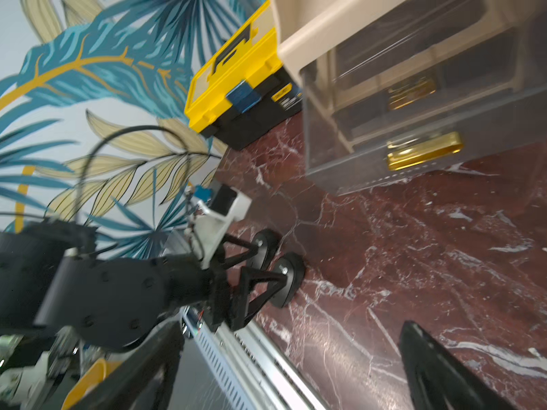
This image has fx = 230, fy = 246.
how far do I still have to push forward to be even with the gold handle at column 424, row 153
Roughly 10.1 centimetres.
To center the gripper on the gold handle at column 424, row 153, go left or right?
Right.
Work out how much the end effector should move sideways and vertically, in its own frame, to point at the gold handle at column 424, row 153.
Right 9.6 centimetres and up 4.3 centimetres.
